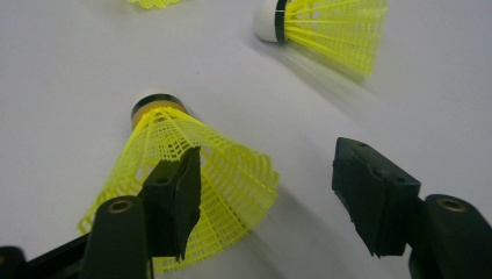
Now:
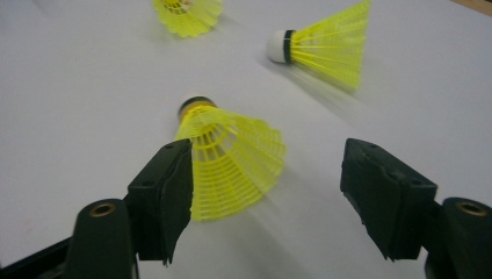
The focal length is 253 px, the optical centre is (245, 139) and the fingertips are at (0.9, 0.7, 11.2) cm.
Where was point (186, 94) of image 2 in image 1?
[145, 88]
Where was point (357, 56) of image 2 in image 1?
[373, 35]
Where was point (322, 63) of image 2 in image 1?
[324, 43]
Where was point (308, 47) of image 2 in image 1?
[306, 21]
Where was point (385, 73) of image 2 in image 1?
[400, 55]
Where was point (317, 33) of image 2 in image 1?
[319, 2]
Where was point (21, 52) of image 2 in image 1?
out of view
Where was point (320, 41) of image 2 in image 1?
[323, 14]
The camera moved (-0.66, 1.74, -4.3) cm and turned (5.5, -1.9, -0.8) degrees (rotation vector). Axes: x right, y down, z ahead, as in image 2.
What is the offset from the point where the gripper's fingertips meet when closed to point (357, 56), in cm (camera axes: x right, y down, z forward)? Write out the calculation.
Match in image 1: (373, 35)
Lens distortion: small
Corrected for the turn = (373, 35) rotated by (-5.5, 1.9, 0.8) degrees = (380, 63)
Parallax in x = 380 - 357 = 23 px
Pixels from centre = 380 - 245 = 135 px
Depth = (focal length · move right - pixels from centre · move ahead) / parallax = (253 · (-0.66) - 135 · (-4.3)) / 23 = (-166.98 - (-580.5)) / 23 = 413.52 / 23 = 18.0 cm
Right of the camera = (x - centre x) · depth / focal length = (357 - 245) · 18.0 / 253 = 8.0 cm
Down from the camera = (y - centre y) · depth / focal length = (56 - 139) · 18.0 / 253 = -5.9 cm
Offset = (right, down, depth) - fingertips = (8.0, -5.9, 18.0) - (0.9, 0.7, 11.2) = (7.1, -6.6, 6.8) cm
If I closed now, would that point be between the fingertips? no
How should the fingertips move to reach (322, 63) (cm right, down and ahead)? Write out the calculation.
Match in image 1: (324, 43)
Lens distortion: small
Corrected for the turn = (324, 43) rotated by (-5.5, 1.9, 0.8) degrees = (332, 70)
Parallax in x = 332 - 322 = 10 px
Pixels from centre = 332 - 245 = 87 px
Depth = (focal length · move right - pixels from centre · move ahead) / parallax = (253 · (-0.66) - 87 · (-4.3)) / 10 = (-166.98 - (-374.1)) / 10 = 207.12 / 10 = 20.7 cm
Right of the camera = (x - centre x) · depth / focal length = (322 - 245) · 20.7 / 253 = 6.3 cm
Down from the camera = (y - centre y) · depth / focal length = (63 - 139) · 20.7 / 253 = -6.2 cm
Offset = (right, down, depth) - fingertips = (6.3, -6.2, 20.7) - (0.9, 0.7, 11.2) = (5.4, -6.9, 9.5) cm
If I closed now, would that point be between the fingertips? no
